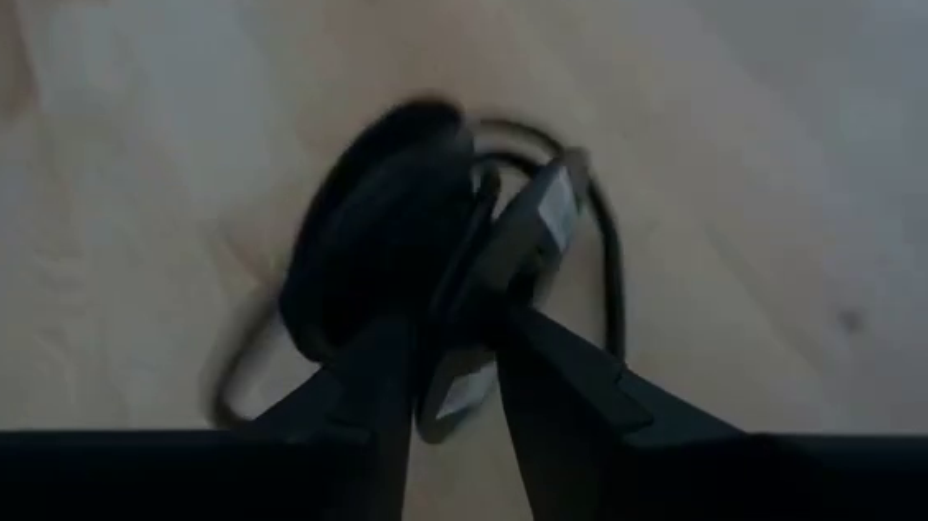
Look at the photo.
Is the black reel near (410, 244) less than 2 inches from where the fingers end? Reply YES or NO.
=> YES.
